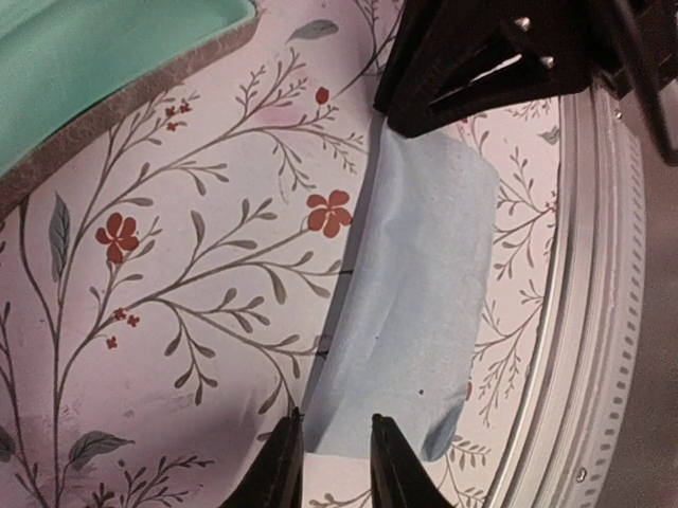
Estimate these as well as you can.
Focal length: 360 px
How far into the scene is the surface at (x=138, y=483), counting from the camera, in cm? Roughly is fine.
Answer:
The surface at (x=138, y=483) sits about 9 cm away.
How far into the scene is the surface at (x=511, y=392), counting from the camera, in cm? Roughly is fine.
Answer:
The surface at (x=511, y=392) sits about 15 cm away.
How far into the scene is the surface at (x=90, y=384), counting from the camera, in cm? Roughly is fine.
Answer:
The surface at (x=90, y=384) sits about 9 cm away.
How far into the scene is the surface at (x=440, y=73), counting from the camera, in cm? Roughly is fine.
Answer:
The surface at (x=440, y=73) sits about 11 cm away.
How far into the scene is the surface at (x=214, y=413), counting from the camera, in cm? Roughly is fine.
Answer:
The surface at (x=214, y=413) sits about 11 cm away.
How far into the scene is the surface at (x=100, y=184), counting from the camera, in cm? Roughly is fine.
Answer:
The surface at (x=100, y=184) sits about 10 cm away.
